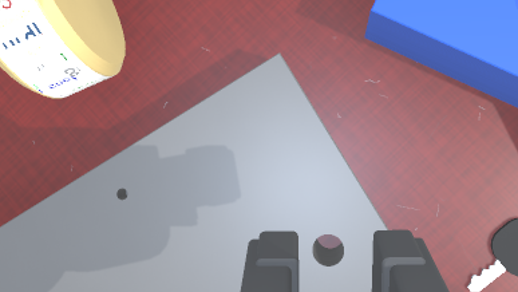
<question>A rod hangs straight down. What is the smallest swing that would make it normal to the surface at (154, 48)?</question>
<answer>0 deg</answer>
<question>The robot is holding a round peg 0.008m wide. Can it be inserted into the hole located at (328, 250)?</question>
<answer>yes</answer>
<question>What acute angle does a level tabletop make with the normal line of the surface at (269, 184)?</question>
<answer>90 deg</answer>
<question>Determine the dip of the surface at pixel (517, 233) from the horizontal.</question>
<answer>0 deg</answer>
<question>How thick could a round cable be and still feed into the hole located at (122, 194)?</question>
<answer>0.005m</answer>
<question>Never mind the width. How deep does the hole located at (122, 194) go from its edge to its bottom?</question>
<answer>0.010m</answer>
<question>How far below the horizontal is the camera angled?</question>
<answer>81 deg</answer>
